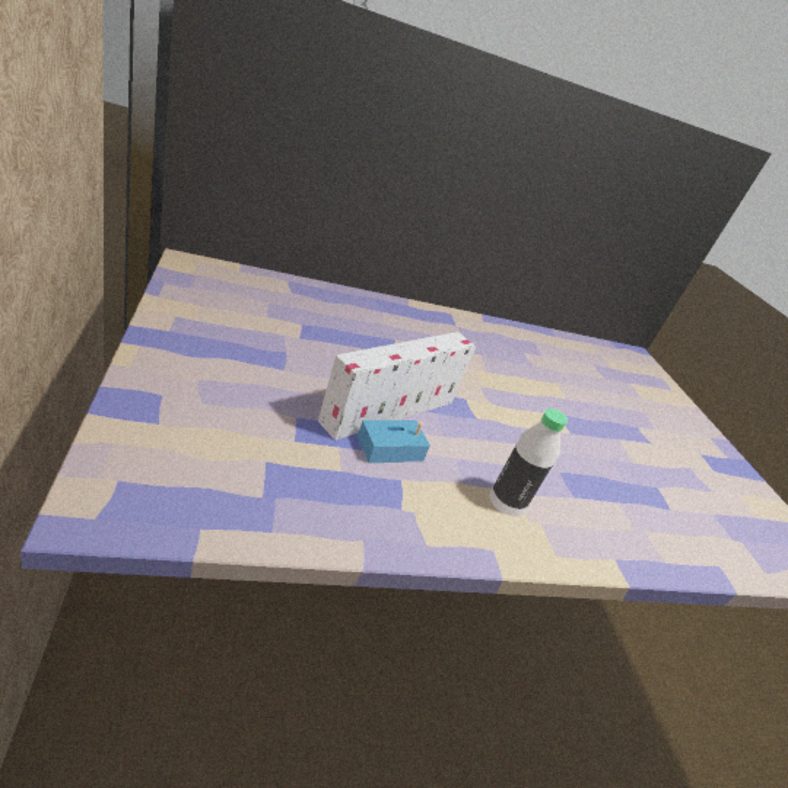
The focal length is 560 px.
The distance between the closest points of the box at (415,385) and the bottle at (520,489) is 174 mm.
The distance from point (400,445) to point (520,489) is 170 mm.
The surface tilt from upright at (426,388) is 0 degrees.
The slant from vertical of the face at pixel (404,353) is 88 degrees.
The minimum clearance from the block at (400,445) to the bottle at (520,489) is 103 mm.
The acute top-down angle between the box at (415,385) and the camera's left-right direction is 41 degrees.
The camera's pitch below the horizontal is 33 degrees.
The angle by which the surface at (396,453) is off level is 88 degrees.
